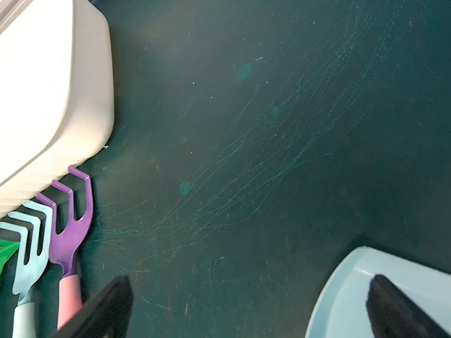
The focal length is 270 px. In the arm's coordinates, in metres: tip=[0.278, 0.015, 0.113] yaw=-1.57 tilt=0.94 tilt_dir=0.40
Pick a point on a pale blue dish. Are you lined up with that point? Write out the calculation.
Pale blue dish: pixel (338, 311)
Spot straight below the gripper: (317, 284)
Gap right in the picture ≈ 0.013 m
Gap up in the picture ≈ -0.014 m
Picture right, in the arm's axes = (cos(yaw), sin(yaw)) = (cos(-1.57), sin(-1.57)) = (0.001, -1.000)
Picture up, in the arm's axes = (-sin(yaw), cos(yaw)) = (1.000, 0.001)
Move = gap right · picture right + gap up · picture up = 0.013 · (0.001, -1.000) + (-0.014) · (1.000, 0.001) = (-0.014, -0.013) m
New position = tip + move = (0.278, 0.015) + (-0.014, -0.013) = (0.264, 0.002) m
Length of the move = √((-0.014)² + (-0.013)²) = 0.019 m
Lined up (within 0.02 m)? 0.019 < 0.02, so yes
